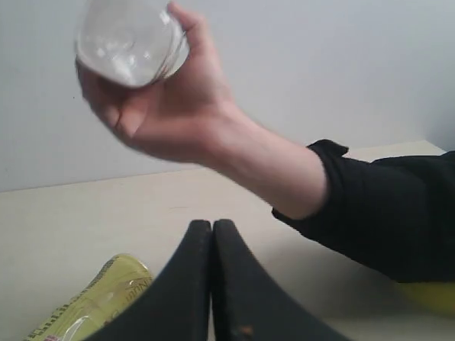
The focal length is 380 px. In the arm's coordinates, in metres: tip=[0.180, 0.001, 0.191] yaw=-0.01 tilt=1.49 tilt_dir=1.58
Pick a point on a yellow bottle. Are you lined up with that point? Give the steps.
Yellow bottle: pixel (104, 300)
Going straight down, the gripper lands: below the picture
Offset right in the picture ≈ -0.119 m
Offset up in the picture ≈ 0.157 m
Picture right, in the arm's axes = (cos(yaw), sin(yaw)) = (cos(-0.01), sin(-0.01)) = (1.000, -0.010)
Picture up, in the arm's axes = (-sin(yaw), cos(yaw)) = (0.010, 1.000)
Move = offset right · picture right + offset up · picture up = -0.119 · (1.000, -0.010) + 0.157 · (0.010, 1.000) = (-0.117, 0.158) m
Goal = tip + move = (0.180, 0.001) + (-0.117, 0.158) = (0.063, 0.159) m
Distance to move = √((-0.117)² + 0.158²) = 0.197 m
Lined up (within 0.02 m)? 0.197 ≥ 0.02, so no
